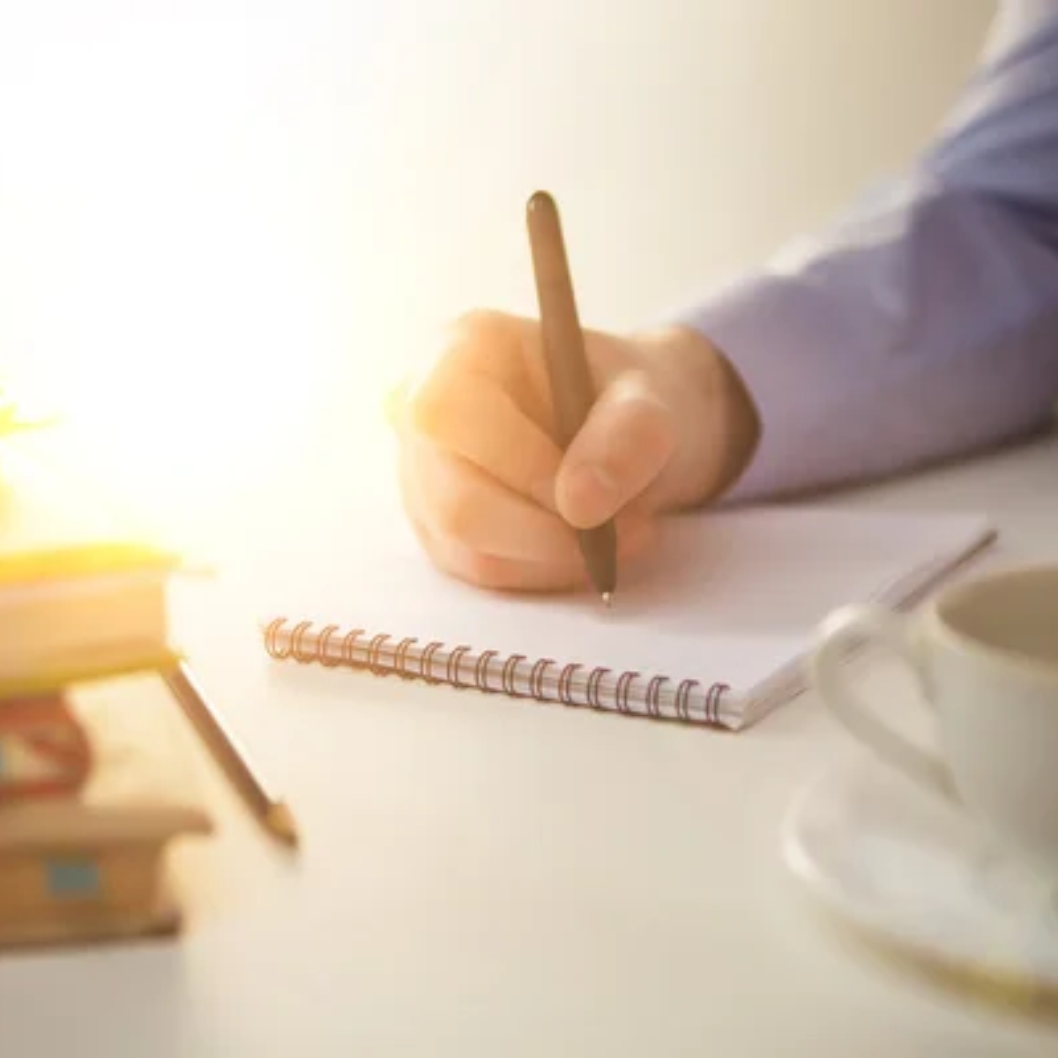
the blank white page at (662, 596) end-to-end length	20.1 cm
gripper opening for the wooden pencil at (231, 755)	0.7 cm
the notebook spiral binding at (493, 670) width (real)	1.0 cm
lens-to-blank white page at (662, 596) distance	69.7 cm
